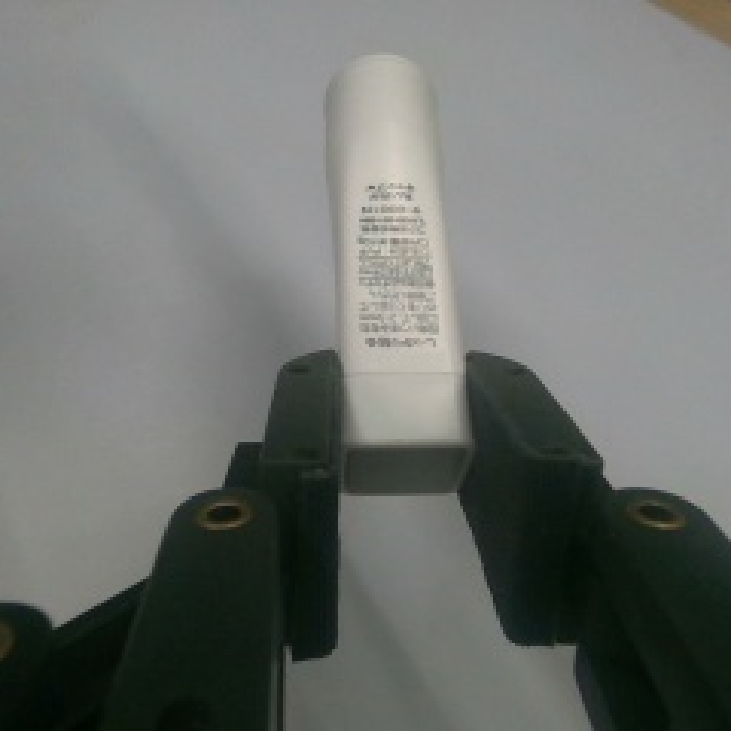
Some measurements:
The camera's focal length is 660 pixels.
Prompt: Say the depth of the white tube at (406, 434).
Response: 79 mm

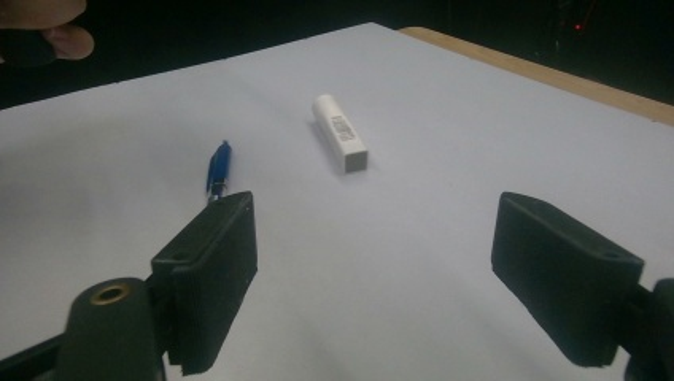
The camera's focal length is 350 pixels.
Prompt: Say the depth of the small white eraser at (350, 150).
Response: 252 mm

